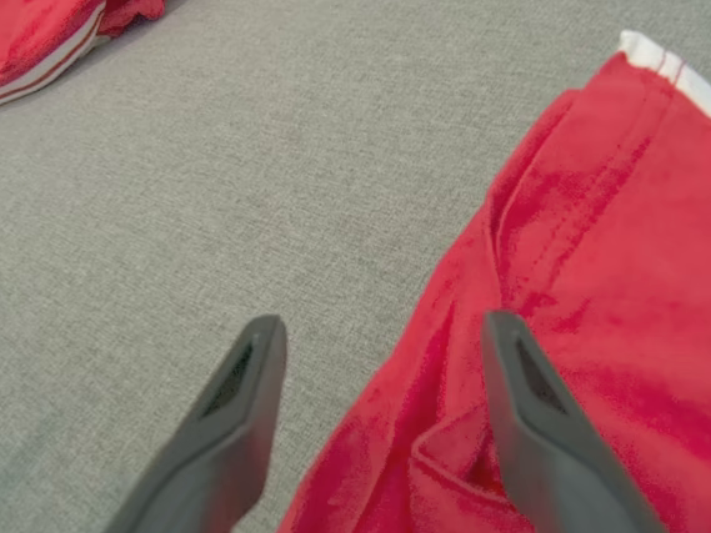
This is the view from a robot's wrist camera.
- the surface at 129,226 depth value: 29 centimetres
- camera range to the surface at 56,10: 41 centimetres
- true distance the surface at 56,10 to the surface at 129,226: 21 centimetres
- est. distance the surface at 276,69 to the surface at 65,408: 19 centimetres
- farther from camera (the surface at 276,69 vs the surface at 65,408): The surface at 276,69
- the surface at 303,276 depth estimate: 23 centimetres
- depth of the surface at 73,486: 22 centimetres
